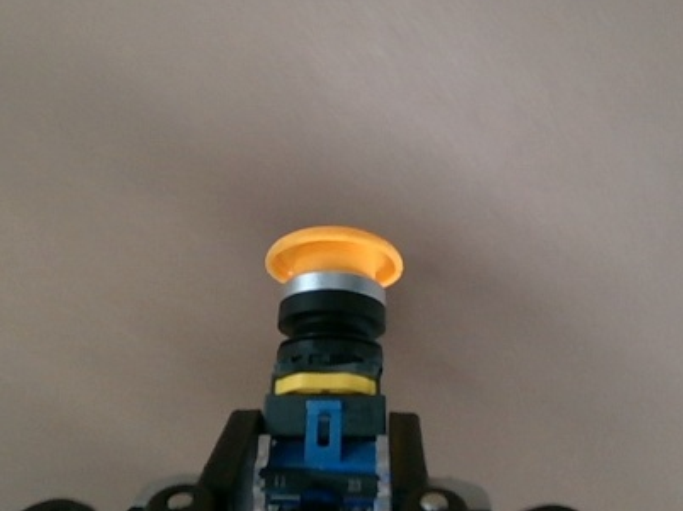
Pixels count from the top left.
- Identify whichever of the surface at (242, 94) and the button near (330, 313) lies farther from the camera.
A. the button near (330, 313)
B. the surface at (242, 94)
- B.
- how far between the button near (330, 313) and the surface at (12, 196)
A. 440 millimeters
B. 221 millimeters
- B.
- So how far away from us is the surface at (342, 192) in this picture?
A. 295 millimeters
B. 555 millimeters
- A.
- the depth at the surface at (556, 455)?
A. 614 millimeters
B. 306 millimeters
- B.
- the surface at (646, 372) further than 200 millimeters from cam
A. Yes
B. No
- A.
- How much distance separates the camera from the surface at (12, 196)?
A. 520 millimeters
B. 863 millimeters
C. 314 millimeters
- C.
